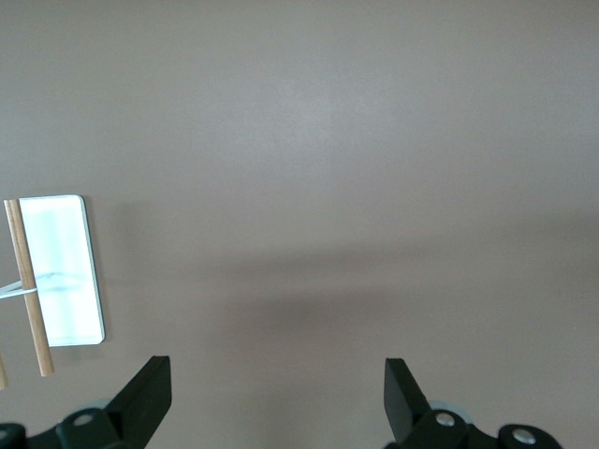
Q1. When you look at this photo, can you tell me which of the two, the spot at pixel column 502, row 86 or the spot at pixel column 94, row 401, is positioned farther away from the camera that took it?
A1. The spot at pixel column 94, row 401 is farther.

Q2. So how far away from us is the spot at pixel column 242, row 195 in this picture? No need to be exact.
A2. Looks like 54 cm.

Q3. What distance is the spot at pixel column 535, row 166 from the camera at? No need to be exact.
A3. I'd estimate 52 cm.

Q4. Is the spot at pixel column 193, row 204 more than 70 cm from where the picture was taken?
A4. No.

